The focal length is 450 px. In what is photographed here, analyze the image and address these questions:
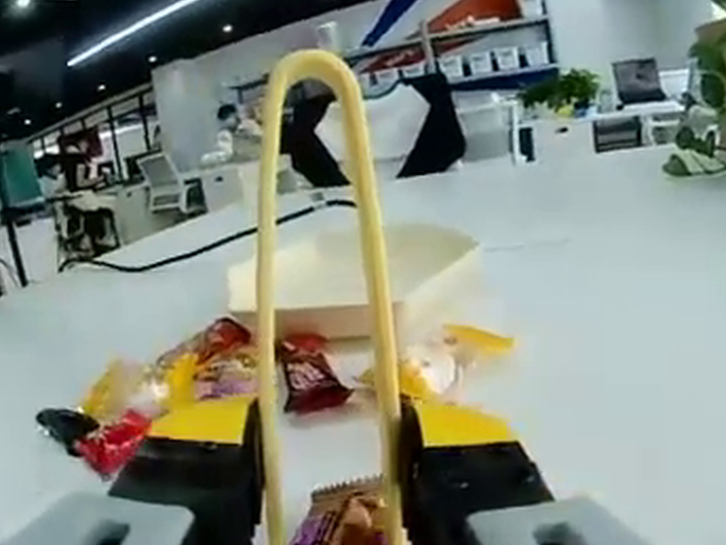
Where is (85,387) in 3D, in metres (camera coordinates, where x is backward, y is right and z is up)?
(-0.260, -0.189, -0.088)

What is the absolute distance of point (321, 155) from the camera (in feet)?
3.83

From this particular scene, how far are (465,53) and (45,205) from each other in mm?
4345

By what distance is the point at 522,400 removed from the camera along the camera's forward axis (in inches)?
7.83

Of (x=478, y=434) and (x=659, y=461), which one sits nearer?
(x=478, y=434)

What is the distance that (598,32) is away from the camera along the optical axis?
12.241 ft

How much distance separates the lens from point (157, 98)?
15.711ft

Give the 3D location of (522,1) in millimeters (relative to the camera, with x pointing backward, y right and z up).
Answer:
(-3907, 1789, 2822)

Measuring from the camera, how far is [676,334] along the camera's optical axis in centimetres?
20.7

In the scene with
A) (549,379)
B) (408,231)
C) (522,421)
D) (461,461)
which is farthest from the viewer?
(408,231)

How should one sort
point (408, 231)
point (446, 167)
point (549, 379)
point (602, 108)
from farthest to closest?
point (602, 108), point (446, 167), point (408, 231), point (549, 379)

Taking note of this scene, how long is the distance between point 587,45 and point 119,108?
569.4 cm

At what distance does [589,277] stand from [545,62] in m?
4.66

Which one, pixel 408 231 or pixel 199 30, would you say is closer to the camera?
pixel 408 231

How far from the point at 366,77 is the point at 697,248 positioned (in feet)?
16.82

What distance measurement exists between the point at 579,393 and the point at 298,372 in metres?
0.15

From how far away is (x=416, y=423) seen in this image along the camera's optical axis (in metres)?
0.10

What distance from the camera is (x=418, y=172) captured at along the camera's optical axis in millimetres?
1076

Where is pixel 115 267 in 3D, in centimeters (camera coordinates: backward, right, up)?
(-58.3, -36.2, -0.3)

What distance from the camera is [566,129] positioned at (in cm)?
237.7

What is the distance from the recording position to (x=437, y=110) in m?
1.07

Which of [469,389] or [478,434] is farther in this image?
[469,389]

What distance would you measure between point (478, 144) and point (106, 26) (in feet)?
14.02
